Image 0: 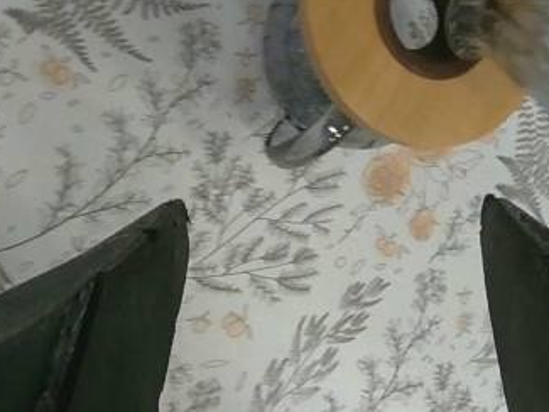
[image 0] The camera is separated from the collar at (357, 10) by 26.3 centimetres.
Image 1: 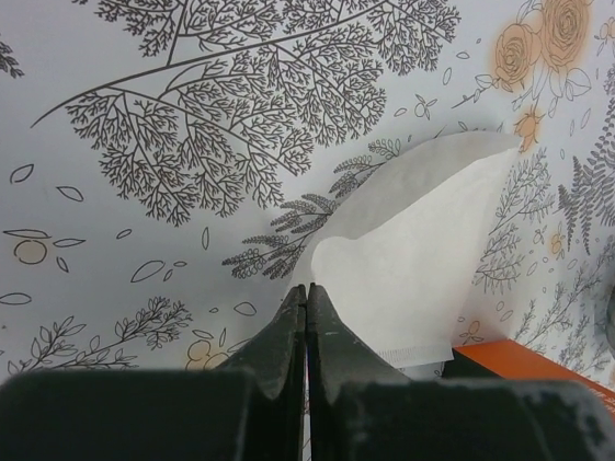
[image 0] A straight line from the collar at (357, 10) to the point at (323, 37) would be 1.9 centimetres long.
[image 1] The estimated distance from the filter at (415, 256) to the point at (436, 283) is 2.3 centimetres.
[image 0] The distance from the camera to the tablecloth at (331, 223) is 38.6 centimetres.
